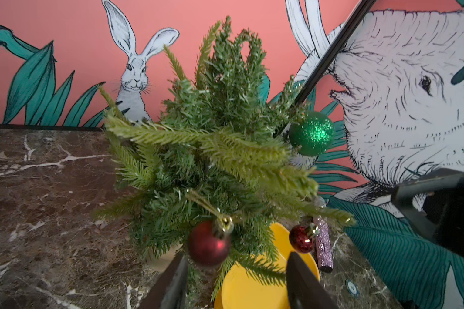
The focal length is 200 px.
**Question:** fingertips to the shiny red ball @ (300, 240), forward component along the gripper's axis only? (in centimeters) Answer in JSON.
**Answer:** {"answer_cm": 8.9}

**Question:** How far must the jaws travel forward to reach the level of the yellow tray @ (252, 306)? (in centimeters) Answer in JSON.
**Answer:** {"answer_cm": 16.5}

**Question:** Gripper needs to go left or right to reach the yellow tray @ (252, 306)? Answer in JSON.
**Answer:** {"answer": "right"}

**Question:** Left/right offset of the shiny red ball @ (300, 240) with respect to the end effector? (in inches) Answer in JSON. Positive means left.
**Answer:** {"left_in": -2.7}

